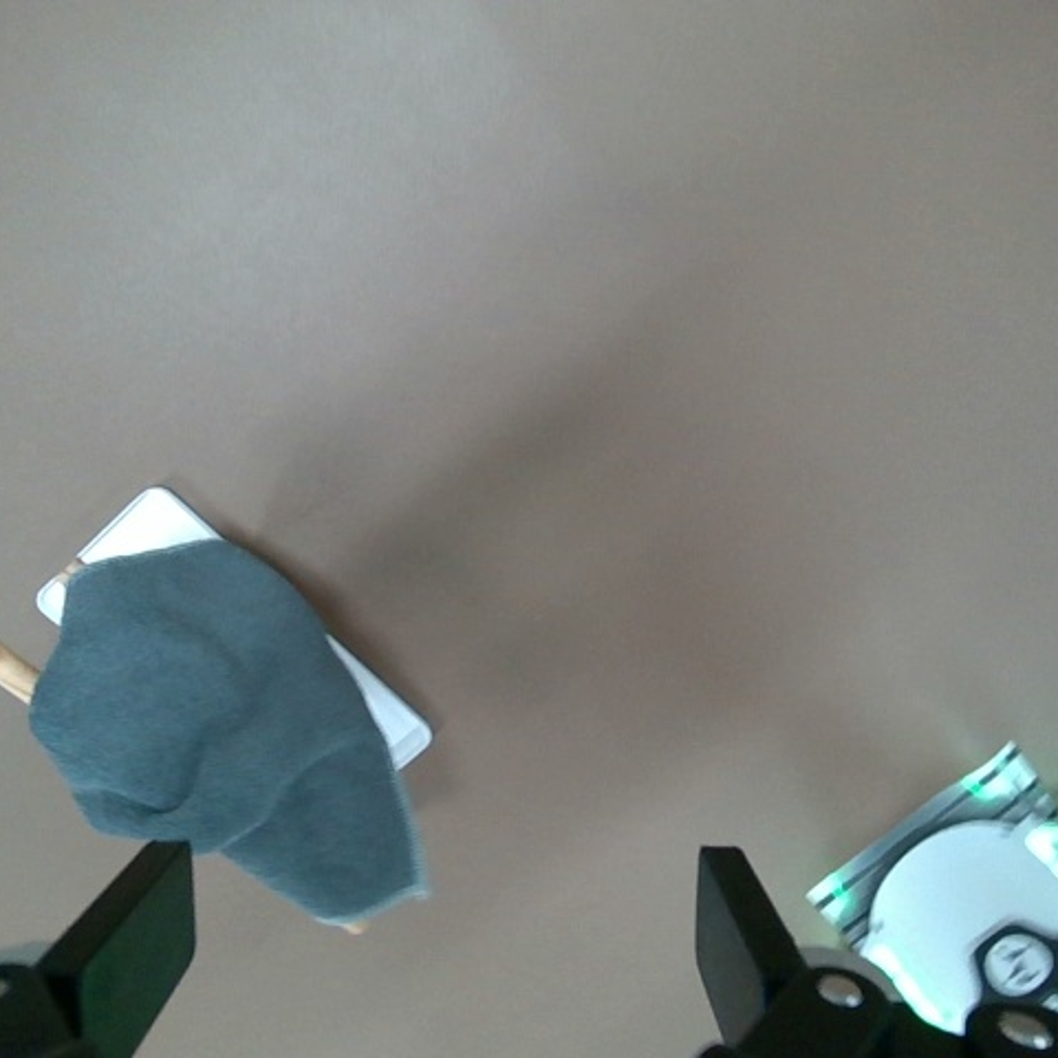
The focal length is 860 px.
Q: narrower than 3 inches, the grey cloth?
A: No.
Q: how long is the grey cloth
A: 8.4 inches.
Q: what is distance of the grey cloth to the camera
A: 16.4 inches.
